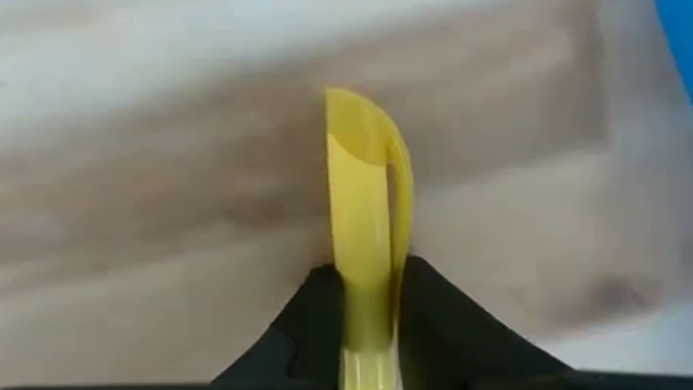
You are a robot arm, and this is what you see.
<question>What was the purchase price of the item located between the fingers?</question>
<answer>The purchase price cannot be determined from the photograph.</answer>
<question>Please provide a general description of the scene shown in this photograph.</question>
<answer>A slender, glossy yellow object with a curved end stands between two black gripper fingers. Behind it is a blurred background in beige and brown tones, with paler areas toward the edges. A small portion of something blue is visible at the upper right.</answer>
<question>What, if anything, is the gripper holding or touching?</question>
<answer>A slender, glossy yellow object.</answer>
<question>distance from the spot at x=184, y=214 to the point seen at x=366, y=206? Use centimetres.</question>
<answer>3.9 centimetres</answer>
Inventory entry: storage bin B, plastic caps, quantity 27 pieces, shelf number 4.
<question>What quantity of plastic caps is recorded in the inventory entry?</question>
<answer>The recorded quantity is 27 pieces.</answer>
